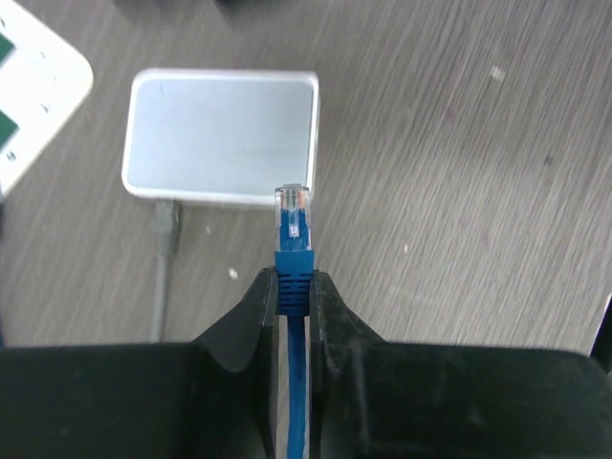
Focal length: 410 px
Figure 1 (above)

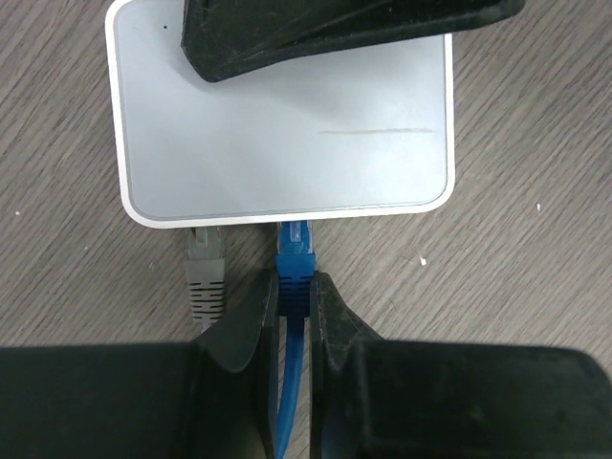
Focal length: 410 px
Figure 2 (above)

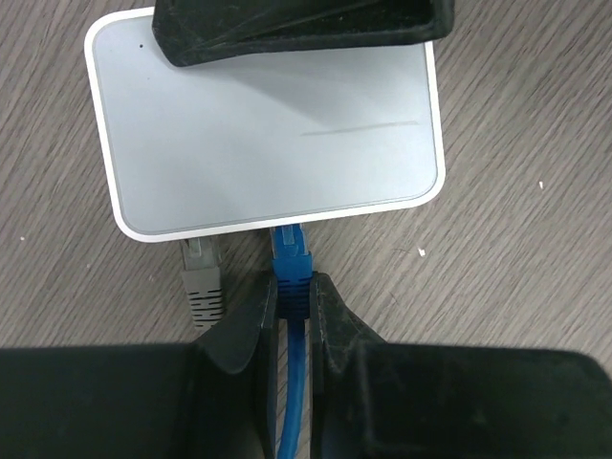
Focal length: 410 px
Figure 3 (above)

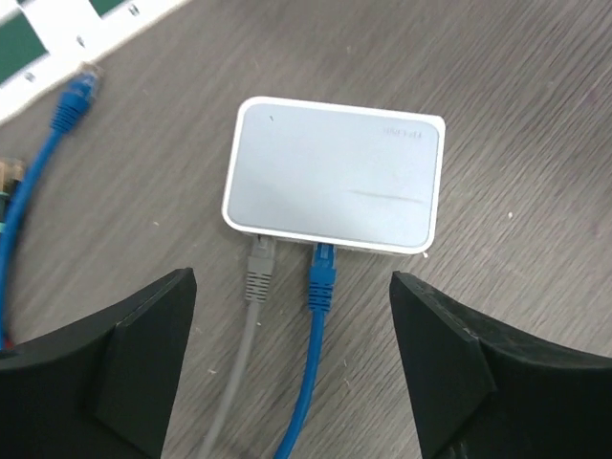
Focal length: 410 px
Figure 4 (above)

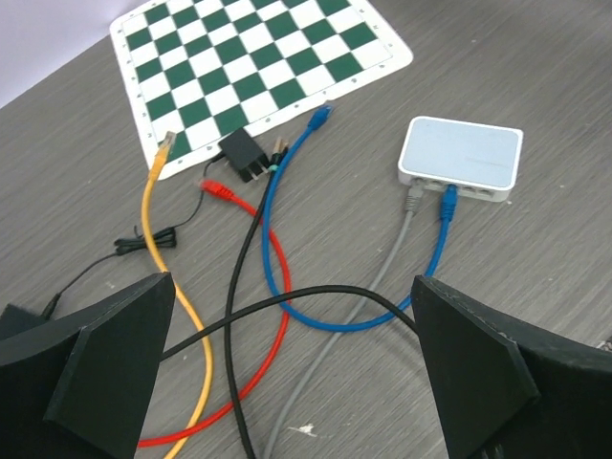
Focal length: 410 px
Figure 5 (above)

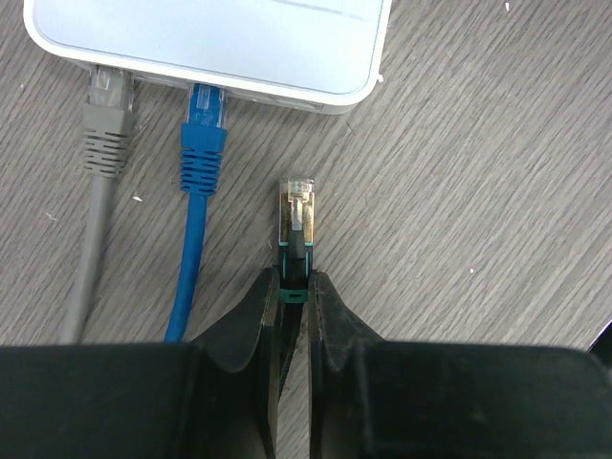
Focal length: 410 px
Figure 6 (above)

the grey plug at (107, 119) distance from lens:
12.8 centimeters
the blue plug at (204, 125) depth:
12.8 centimeters
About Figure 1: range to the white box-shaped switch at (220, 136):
21.8 centimeters
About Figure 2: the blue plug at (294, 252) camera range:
13.6 centimeters
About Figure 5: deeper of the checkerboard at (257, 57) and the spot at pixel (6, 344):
the checkerboard at (257, 57)
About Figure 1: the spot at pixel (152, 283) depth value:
23.7 centimeters
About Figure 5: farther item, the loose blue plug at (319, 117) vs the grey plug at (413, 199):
the loose blue plug
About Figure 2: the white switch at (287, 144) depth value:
12.4 centimeters
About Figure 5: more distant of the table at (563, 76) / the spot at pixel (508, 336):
the table at (563, 76)
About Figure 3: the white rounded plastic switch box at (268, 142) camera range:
12.4 centimeters
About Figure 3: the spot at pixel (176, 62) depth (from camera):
11.7 centimeters
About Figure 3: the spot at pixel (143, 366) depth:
3.3 centimeters
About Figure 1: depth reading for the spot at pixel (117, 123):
24.8 centimeters
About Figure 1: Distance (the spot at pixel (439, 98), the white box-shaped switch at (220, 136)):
12.4 centimeters
